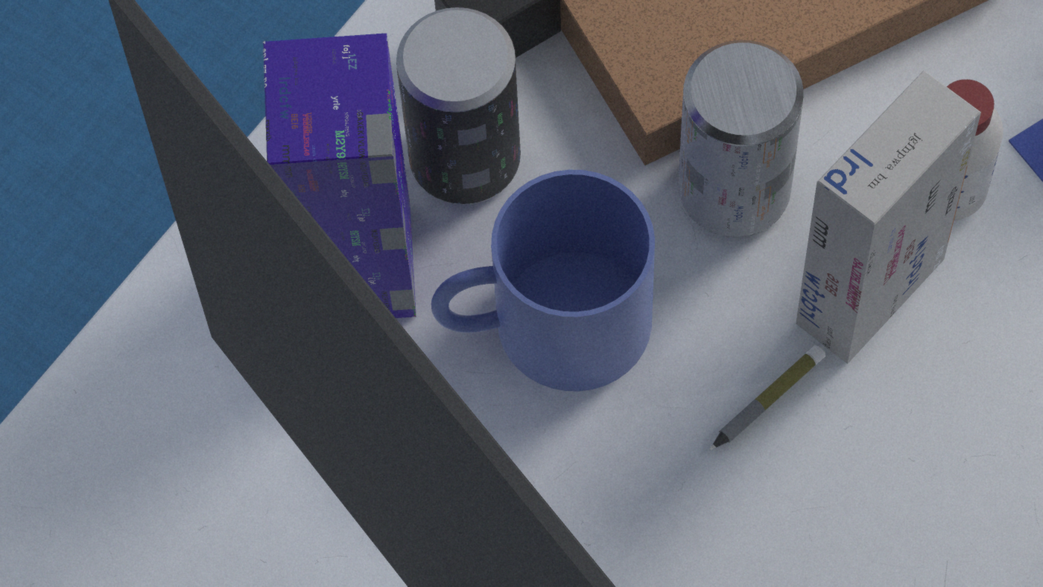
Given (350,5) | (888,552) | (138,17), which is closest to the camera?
(138,17)

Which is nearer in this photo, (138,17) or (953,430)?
(138,17)

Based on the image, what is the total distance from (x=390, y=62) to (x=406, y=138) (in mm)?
143

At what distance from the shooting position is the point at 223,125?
3.788ft

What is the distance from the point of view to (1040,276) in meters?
1.644

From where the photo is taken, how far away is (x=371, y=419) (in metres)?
1.245

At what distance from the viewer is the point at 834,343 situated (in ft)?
5.300

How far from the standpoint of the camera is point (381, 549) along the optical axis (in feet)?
4.716

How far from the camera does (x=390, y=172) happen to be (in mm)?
1478

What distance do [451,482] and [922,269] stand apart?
0.522 meters

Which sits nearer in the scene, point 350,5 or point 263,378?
point 263,378

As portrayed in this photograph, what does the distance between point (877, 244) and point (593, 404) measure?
211 millimetres

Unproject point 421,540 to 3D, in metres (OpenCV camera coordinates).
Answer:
(-0.046, 0.114, 1.321)

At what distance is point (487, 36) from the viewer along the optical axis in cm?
158.0

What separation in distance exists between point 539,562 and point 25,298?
1457 mm

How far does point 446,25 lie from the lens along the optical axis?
1.584 m

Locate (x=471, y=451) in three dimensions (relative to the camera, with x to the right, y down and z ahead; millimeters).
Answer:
(-19, 61, 1104)
